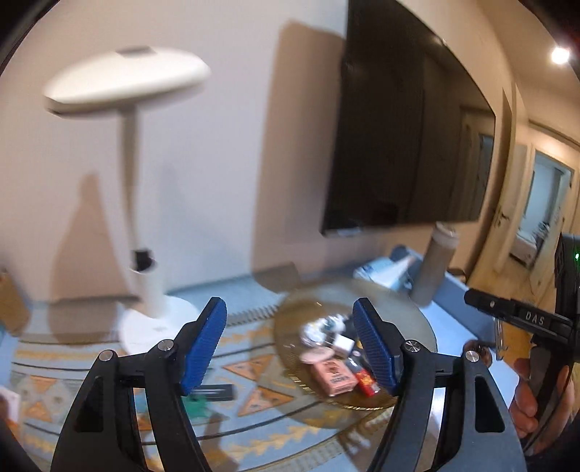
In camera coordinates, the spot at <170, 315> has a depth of 34 cm.
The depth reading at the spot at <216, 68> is 26 cm.
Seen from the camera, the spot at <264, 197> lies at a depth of 41 cm.
